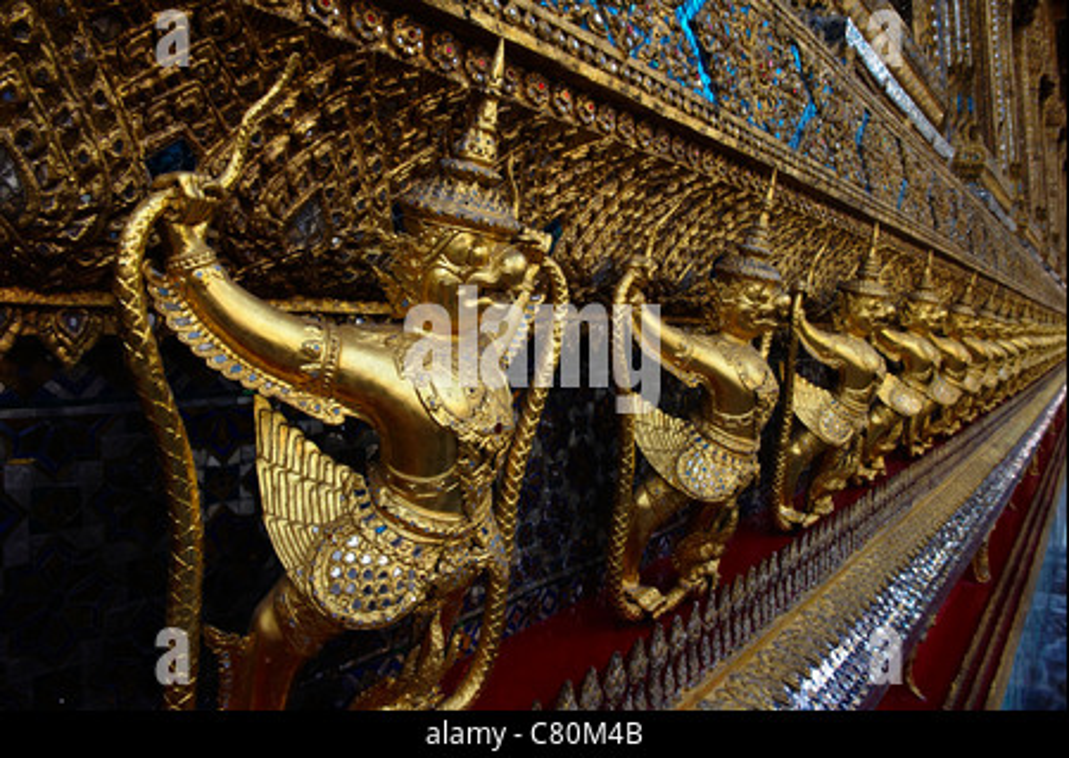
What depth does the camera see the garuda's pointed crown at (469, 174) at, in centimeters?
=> approx. 115.5cm
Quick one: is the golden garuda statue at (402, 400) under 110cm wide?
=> yes
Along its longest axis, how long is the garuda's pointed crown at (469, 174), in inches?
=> approx. 9.9in
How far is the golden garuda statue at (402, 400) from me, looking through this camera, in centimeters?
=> approx. 114.2cm
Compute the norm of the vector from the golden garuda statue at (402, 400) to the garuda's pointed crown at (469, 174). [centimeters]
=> approx. 31.1cm
